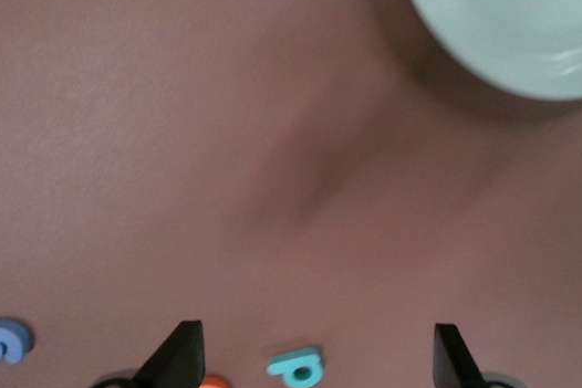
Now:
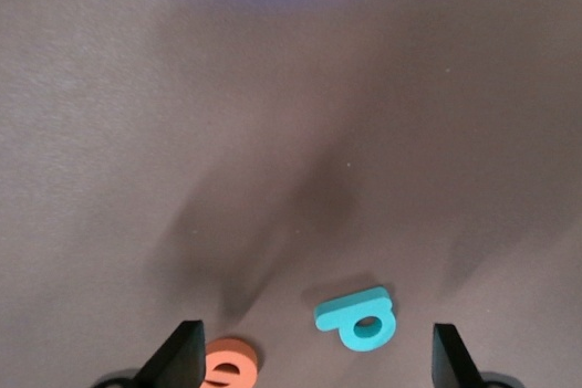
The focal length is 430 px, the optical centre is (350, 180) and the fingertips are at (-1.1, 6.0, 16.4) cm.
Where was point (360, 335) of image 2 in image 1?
[297, 378]
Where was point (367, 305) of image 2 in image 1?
[303, 359]
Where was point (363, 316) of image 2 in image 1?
[300, 366]
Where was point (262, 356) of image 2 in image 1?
out of view
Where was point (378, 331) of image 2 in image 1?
[309, 376]
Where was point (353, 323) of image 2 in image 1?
[293, 370]
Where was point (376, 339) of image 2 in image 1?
[308, 382]
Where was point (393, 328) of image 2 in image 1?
[320, 375]
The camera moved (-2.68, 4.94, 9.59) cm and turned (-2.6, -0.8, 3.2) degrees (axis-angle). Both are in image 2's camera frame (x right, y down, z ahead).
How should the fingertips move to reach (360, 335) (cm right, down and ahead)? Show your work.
Same point in image 1: (297, 378)
Lens distortion: small
With the camera's turn undone = (297, 378) rotated by (2.6, 0.8, -3.2) degrees = (314, 357)
Shift in x = 314 − 360 = -46 px
Pixels from centre = 314 − 350 = -36 px
Depth = (focal length × move right − pixels from centre × move ahead) / shift = (430 × (-2.68) − (-36) × 9.59) / (-46) = (-1152.4 − (-345.24)) / (-46) = -807.16 / (-46) = 17.5 cm
Right of the camera = (x − centre x) × depth / focal length = (360 − 350) × 17.5 / 430 = 0.4 cm
Down from the camera = (y − centre y) × depth / focal length = (335 − 180) × 17.5 / 430 = 6.3 cm
Offset = (right, down, depth) − fingertips = (0.4, 6.3, 17.5) − (-1.1, 6.0, 16.4) = (1.5, 0.3, 1.1) cm
Is that point where the fingertips would close? maybe
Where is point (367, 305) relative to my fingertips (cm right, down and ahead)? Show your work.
Same point in image 1: (303, 359)
Lens distortion: small
With the camera's turn undone = (303, 359) rotated by (2.6, 0.8, -3.2) degrees = (319, 338)
Shift in x = 319 − 367 = -48 px
Pixels from centre = 319 − 350 = -31 px
Depth = (focal length × move right − pixels from centre × move ahead) / shift = (430 × (-2.68) − (-31) × 9.59) / (-48) = (-1152.4 − (-297.29)) / (-48) = -855.11 / (-48) = 17.8 cm
Right of the camera = (x − centre x) × depth / focal length = (367 − 350) × 17.8 / 430 = 0.7 cm
Down from the camera = (y − centre y) × depth / focal length = (305 − 180) × 17.8 / 430 = 5.2 cm
Offset = (right, down, depth) − fingertips = (0.7, 5.2, 17.8) − (-1.1, 6.0, 16.4) = (1.8, -0.8, 1.4) cm
Is that point where the fingertips would close? maybe
